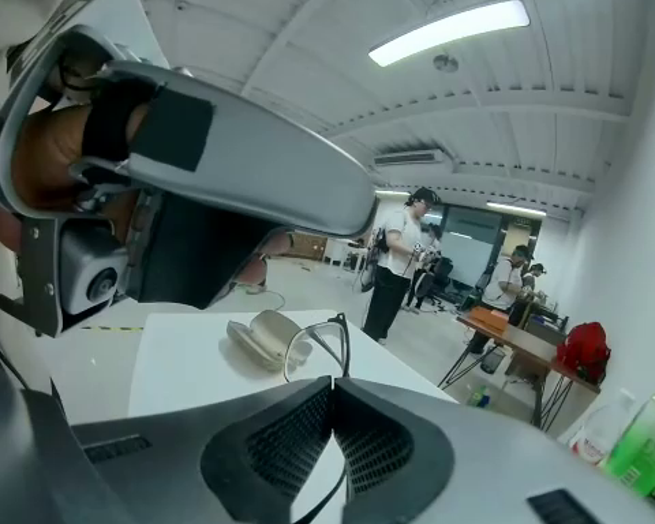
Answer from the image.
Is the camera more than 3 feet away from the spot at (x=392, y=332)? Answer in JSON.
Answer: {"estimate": true}
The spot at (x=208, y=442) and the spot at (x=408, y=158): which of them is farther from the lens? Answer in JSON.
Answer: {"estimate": "spot at (x=408, y=158)"}
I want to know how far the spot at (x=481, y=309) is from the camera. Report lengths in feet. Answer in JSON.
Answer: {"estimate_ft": 4.2}
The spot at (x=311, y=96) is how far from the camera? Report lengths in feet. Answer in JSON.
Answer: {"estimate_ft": 8.4}
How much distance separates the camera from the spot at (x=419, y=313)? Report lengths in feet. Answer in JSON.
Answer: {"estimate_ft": 11.0}
